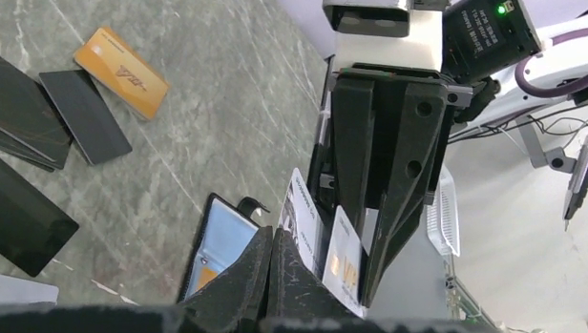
How far from the camera would you say point (x=143, y=226) is?
A: 24 inches B: 9 inches C: 15 inches D: 39 inches
C
Less than 90 inches from the camera: is that where point (x=483, y=196) is?
A: Yes B: No
A
Is point (x=238, y=24) more distant from the camera than 40 inches?
A: No B: Yes
A
Would you say point (x=378, y=325) sits under 0.6 inches away from the camera?
A: Yes B: No
B
